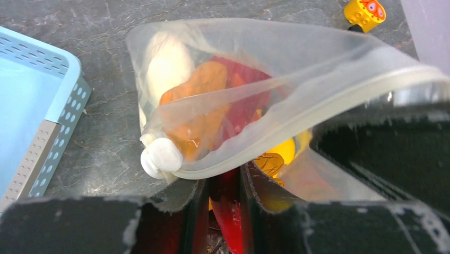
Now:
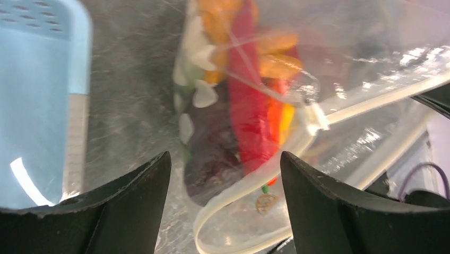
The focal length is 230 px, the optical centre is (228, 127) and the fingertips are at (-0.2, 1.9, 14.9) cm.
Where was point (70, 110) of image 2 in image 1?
[39, 132]
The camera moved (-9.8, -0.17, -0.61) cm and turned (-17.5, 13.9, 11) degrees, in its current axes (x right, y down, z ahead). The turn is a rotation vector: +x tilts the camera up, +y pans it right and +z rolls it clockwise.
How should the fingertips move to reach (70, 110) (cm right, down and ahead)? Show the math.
In image 1: (39, 132)
Lens distortion: small
With the camera's turn undone = (39, 132) rotated by (17.5, -13.9, -11) degrees = (-87, 106)
Disparity in x = -87 − 70 = -157 px
Pixels from centre = -87 − 228 = -315 px
Depth = (focal length × move right − pixels from centre × move ahead) ÷ disparity = (230 × (-9.8) − (-315) × (-0.61)) ÷ (-157) = (-2254 − 192.15) ÷ (-157) = -2446.15 ÷ (-157) = 15.6 cm
Right of the camera ≈ -10.9 cm
Down from the camera ≈ -1.1 cm
From the fingertips = (right, down, depth) − fingertips = (-10.9, -1.1, 15.6) − (-0.2, 1.9, 14.9) = (-10.7, -3.0, 0.7) cm
Between the fingers? no
